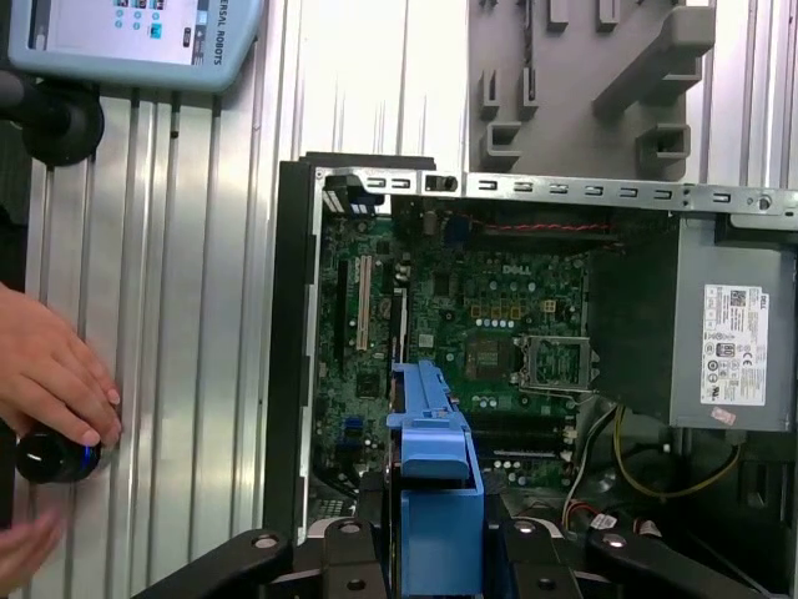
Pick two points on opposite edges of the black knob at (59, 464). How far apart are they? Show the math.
Real size ≈ 4.2 cm
Edges: (59, 433), (59, 482)
Apparent size = 482 − 433 = 49 px
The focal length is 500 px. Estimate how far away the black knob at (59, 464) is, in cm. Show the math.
Distance from the camera = focal length × real size ÷ apparent size = 500 × 4.2 ÷ 49 = 42.9 cm
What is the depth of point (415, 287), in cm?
46.1
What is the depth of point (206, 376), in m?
0.480
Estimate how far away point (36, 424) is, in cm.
43.3
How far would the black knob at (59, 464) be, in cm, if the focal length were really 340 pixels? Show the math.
Distance from the camera = focal length × real size ÷ apparent size = 340 × 4.2 ÷ 49 = 29.1 cm
